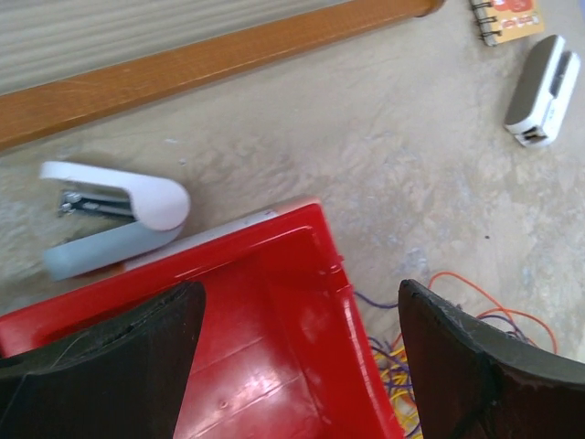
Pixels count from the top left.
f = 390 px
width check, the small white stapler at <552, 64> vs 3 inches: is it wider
nope
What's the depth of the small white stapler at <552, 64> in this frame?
13.3 inches
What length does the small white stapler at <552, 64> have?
4.0 inches
